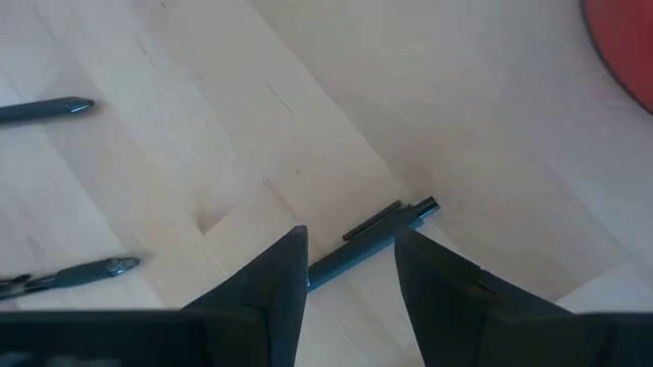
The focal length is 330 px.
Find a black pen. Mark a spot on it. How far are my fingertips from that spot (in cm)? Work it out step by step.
Where the fingertips would meet: at (357, 240), depth ≈ 10.9 cm
Black pen: at (372, 240), depth ≈ 14.7 cm
Forward = object depth − fingertip depth = 14.7 − 10.9 = 3.8 cm
Right of the fingertips ≈ 1.0 cm
Down from the fingertips ≈ 0.6 cm
Total distance = √(forward² + right² + down²) = √(3.8² + 1.0² + 0.6²) = 4.0 cm
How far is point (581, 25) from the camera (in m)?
0.122
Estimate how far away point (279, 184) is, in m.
0.161
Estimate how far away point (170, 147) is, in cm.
17.6
